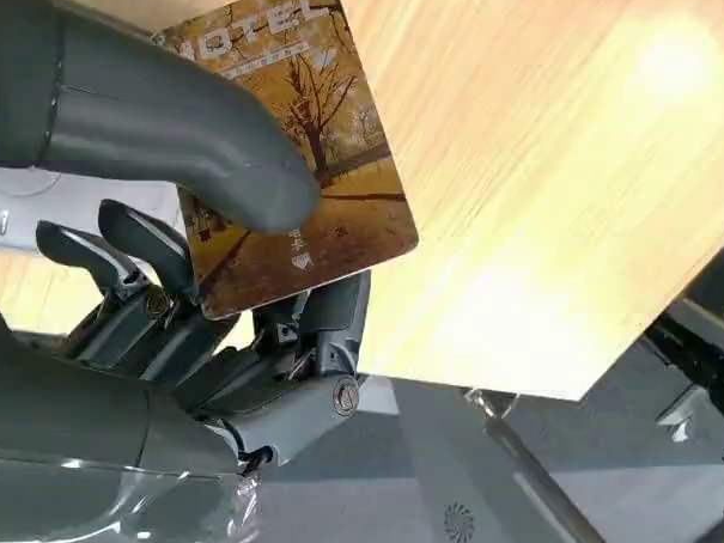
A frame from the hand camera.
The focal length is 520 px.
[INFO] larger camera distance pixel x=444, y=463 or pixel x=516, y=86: Pixel x=444, y=463.
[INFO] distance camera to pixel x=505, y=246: 34.8 centimetres.
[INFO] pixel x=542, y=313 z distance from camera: 41.5 centimetres.
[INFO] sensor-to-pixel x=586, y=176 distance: 34.1 centimetres.
